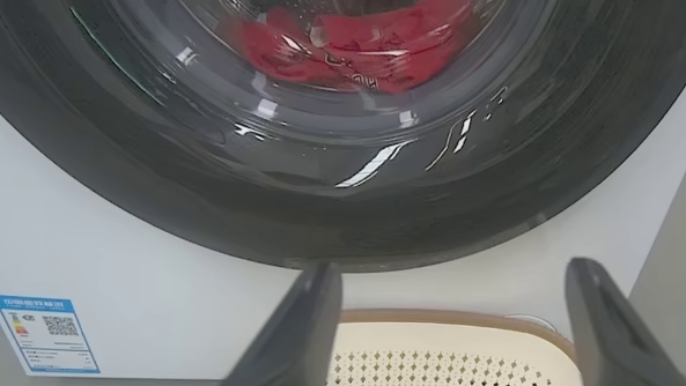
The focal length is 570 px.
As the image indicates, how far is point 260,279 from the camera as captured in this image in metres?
0.54

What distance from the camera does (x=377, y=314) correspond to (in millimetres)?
549

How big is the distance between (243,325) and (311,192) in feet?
0.68

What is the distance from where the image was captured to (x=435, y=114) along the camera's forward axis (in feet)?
1.45

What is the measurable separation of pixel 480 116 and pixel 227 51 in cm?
23.0

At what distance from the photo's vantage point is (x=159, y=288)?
0.56 metres

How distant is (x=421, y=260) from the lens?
0.45 m

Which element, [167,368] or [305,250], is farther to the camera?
[167,368]

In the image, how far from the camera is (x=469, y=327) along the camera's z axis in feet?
1.77

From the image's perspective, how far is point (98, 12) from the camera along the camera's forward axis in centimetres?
41.0

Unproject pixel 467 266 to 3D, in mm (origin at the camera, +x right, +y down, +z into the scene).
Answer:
(117, 70, 514)

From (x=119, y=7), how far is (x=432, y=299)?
352 millimetres

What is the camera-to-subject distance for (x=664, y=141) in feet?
1.40

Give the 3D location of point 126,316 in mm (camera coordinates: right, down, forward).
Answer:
(-204, 120, 580)

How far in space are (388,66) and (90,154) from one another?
0.773 ft

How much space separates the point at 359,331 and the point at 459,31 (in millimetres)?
295

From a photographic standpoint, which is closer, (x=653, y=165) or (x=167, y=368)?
(x=653, y=165)

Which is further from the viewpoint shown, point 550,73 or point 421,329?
point 421,329

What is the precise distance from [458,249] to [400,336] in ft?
0.52

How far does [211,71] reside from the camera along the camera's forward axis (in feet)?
1.50

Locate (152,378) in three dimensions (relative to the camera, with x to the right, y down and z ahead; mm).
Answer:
(-202, 202, 640)
